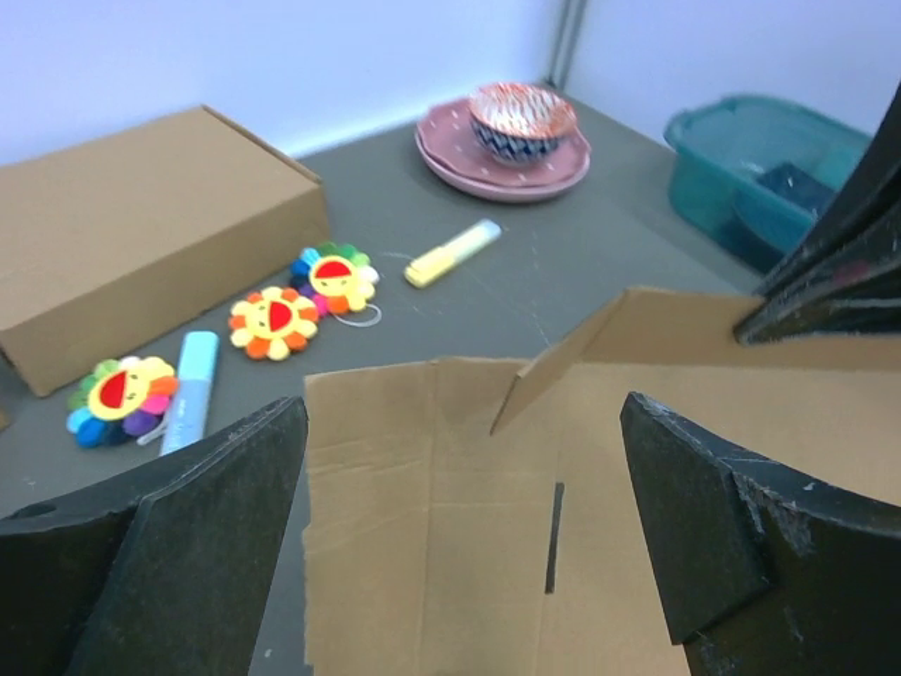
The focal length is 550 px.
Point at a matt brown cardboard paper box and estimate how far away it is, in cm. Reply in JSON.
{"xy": [427, 538], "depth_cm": 25.3}
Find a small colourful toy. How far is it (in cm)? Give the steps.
Location: (120, 402)
Edge pixels: (71, 408), (175, 392)
Apparent size = √((175 - 71)² + (408 - 392)²) = 105 px
True size ≈ 6.8 cm
Distance = focal length × true size / apparent size = 550 × 6.8 / 105 = 35.6 cm
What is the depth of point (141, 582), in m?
0.076
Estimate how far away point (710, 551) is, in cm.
9.6
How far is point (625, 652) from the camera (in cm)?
27.5
